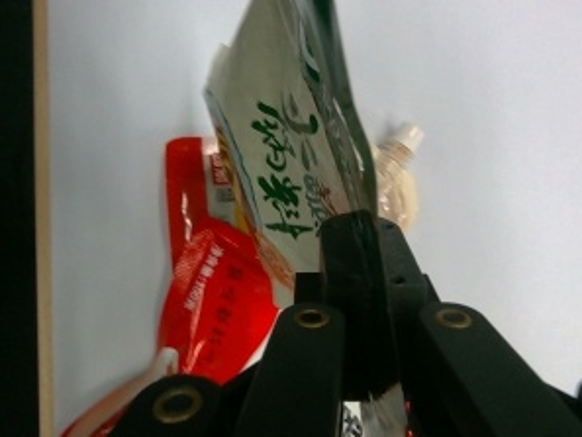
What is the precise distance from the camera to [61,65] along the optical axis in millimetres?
250

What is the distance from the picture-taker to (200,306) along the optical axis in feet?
0.752

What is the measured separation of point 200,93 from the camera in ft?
0.874

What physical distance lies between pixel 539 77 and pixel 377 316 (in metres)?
0.344

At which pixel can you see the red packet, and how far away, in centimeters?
(206, 310), 22.9 centimeters

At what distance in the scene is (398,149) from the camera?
0.276 m

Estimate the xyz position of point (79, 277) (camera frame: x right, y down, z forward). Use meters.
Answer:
(-0.116, 0.032, 0.241)

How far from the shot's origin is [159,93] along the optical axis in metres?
0.261

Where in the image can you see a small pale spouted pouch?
(398, 179)

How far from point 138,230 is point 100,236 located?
0.020 meters

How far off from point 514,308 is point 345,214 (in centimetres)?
26.9

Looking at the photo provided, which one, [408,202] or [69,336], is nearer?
[69,336]

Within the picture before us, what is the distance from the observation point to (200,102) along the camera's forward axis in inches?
10.46

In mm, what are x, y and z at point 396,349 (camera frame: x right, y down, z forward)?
(18, 22, 71)

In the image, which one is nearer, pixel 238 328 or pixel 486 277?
pixel 238 328

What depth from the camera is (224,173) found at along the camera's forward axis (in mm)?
246

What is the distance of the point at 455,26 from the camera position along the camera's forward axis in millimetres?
317

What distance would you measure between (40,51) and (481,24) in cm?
30.5

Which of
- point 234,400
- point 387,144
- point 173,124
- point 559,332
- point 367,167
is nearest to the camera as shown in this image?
point 234,400
